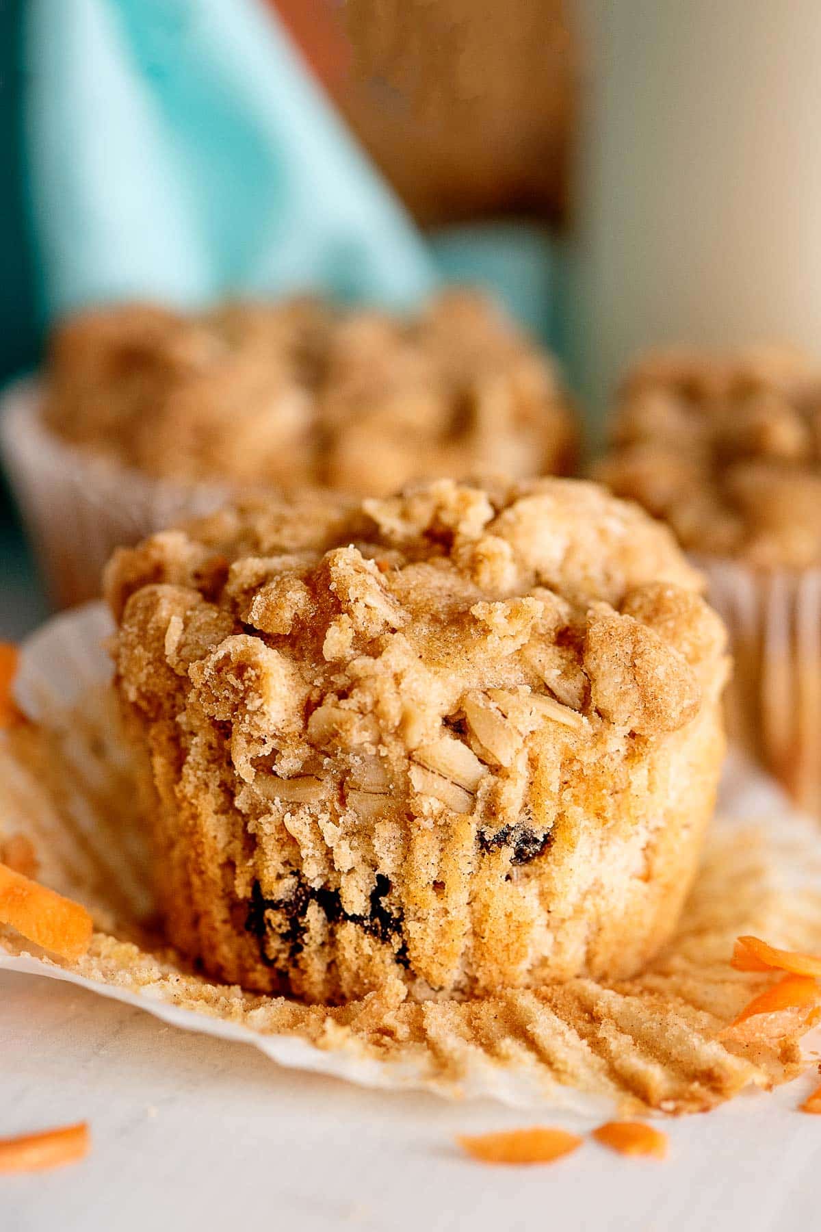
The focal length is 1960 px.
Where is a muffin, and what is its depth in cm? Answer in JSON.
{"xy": [421, 736], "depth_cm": 21.6}
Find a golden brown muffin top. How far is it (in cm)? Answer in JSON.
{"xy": [421, 627], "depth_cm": 22.4}
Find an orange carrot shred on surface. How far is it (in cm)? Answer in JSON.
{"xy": [520, 1146], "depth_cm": 20.6}
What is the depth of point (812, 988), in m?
0.22
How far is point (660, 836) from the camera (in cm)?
23.4
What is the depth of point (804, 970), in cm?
22.4
